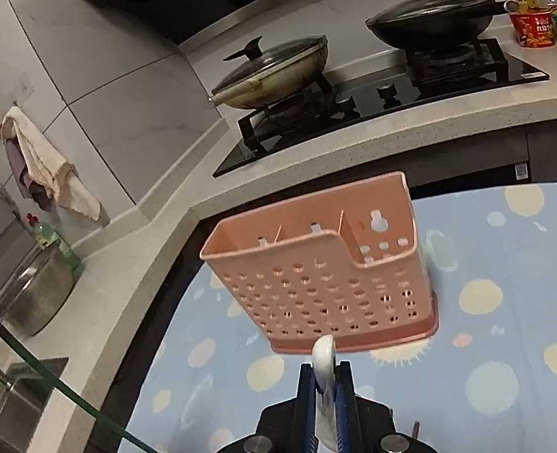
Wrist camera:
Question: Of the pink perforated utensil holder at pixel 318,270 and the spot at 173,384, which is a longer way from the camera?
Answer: spot at 173,384

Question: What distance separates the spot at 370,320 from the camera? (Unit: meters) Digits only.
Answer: 0.305

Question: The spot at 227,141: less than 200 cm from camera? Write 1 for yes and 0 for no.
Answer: 1

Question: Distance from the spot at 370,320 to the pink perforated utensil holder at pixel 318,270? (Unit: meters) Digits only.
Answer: 0.075

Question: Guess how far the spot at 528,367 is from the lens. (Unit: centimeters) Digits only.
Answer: 22.2

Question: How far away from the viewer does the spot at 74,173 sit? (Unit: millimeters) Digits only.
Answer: 774

